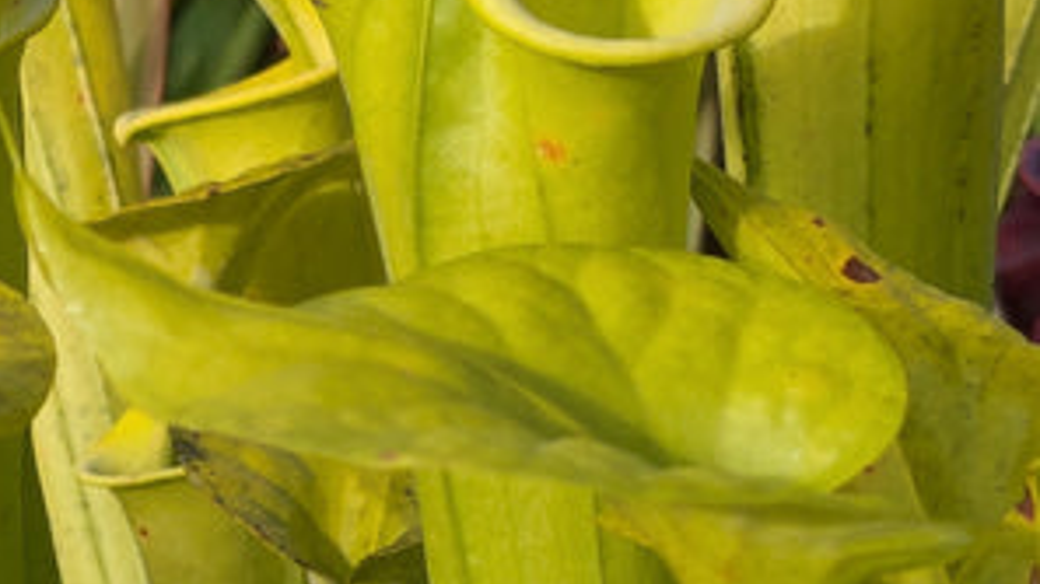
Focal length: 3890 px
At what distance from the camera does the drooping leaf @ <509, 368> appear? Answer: Roughly 21.5 in.
